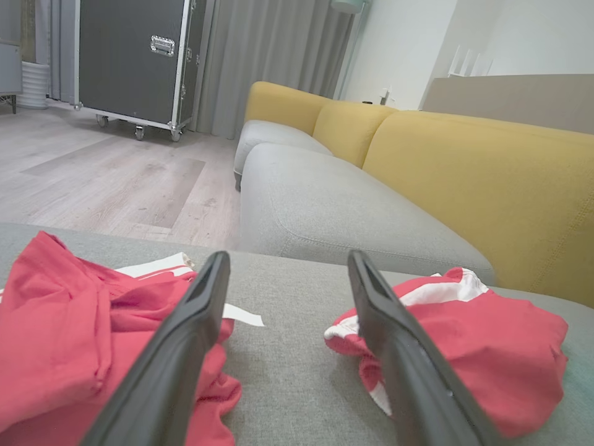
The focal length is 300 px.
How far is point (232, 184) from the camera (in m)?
1.887
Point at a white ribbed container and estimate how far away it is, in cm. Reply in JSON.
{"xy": [31, 98], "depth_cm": 237.2}
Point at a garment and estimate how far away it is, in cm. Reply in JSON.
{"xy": [513, 363], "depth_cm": 19.8}
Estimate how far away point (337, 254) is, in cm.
59.2
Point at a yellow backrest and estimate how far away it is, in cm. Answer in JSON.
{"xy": [557, 199], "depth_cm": 65.2}
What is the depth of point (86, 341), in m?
0.126
